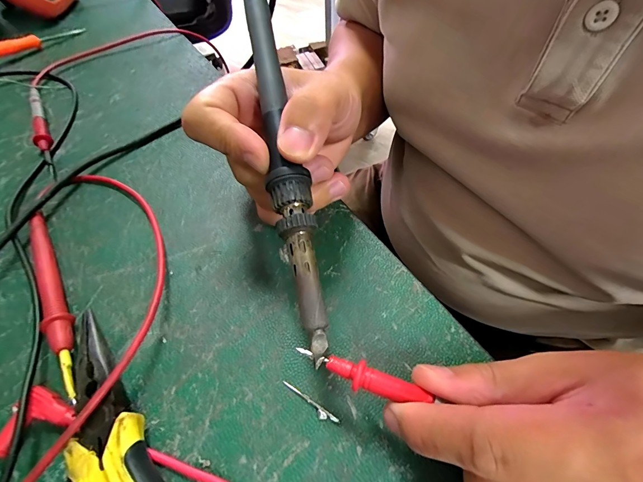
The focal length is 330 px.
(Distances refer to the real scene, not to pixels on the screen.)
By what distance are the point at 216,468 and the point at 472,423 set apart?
11.5 centimetres

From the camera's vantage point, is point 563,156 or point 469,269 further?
point 469,269

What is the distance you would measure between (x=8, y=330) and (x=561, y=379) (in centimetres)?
28.3

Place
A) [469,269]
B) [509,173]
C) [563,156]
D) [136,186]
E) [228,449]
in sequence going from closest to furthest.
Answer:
[228,449], [563,156], [509,173], [136,186], [469,269]

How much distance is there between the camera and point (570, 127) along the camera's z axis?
6.87 inches

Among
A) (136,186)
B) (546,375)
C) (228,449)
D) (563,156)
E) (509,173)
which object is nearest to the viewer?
(546,375)

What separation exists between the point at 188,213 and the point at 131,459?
146mm

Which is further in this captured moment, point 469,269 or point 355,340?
point 469,269

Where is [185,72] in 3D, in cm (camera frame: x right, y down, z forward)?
(-13.5, -16.8, 32.8)

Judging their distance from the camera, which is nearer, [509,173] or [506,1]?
[506,1]

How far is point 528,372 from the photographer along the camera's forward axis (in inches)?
5.26

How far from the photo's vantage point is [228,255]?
211 mm

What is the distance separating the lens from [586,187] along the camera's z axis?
7.09 inches

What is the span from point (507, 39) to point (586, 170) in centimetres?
8.2

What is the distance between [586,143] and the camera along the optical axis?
0.561ft

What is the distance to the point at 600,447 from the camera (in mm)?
92

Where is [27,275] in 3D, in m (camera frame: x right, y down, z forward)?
(-0.189, 0.022, 0.211)

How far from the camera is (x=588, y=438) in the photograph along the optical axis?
3.68 inches

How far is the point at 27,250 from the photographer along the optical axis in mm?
221

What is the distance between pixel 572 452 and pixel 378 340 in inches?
3.68

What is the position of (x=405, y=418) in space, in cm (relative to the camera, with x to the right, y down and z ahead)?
(3.2, 6.8, 12.5)

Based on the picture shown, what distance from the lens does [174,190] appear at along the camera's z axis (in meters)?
0.244

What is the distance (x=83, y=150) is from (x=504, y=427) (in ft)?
1.092
